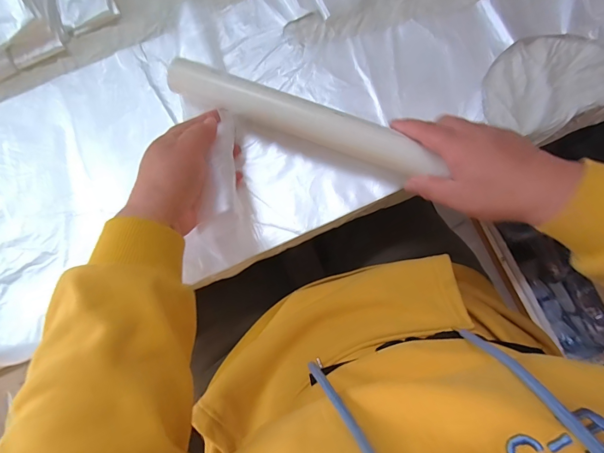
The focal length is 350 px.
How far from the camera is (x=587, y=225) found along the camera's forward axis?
0.27 metres

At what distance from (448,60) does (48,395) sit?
48.7cm

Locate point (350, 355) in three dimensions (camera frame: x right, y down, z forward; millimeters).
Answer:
(43, 116, 319)

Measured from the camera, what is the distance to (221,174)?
0.34m

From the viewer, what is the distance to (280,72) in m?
0.42

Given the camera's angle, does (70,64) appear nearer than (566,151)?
Yes

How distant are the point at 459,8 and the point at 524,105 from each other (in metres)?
0.14

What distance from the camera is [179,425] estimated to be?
0.27 m

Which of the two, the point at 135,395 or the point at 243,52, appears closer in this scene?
the point at 135,395

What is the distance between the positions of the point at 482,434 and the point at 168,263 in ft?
0.79

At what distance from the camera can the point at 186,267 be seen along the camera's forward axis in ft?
1.24

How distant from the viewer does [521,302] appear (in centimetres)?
73.4

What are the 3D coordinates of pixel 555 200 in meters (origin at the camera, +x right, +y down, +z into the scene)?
(0.198, -0.020, 0.278)

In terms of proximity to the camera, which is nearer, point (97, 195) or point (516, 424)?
point (516, 424)

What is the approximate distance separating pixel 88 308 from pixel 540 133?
471 mm

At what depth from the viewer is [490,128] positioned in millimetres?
322

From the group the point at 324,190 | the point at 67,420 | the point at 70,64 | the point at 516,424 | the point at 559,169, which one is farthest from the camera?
the point at 70,64

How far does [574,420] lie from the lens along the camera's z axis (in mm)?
162

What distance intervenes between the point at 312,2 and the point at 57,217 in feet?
1.27

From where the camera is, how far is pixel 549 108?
39.6 cm

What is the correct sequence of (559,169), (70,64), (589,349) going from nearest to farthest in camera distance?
(559,169)
(70,64)
(589,349)

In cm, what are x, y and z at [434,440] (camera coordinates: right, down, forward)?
(7.1, 11.5, 19.1)

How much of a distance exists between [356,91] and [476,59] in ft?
0.48
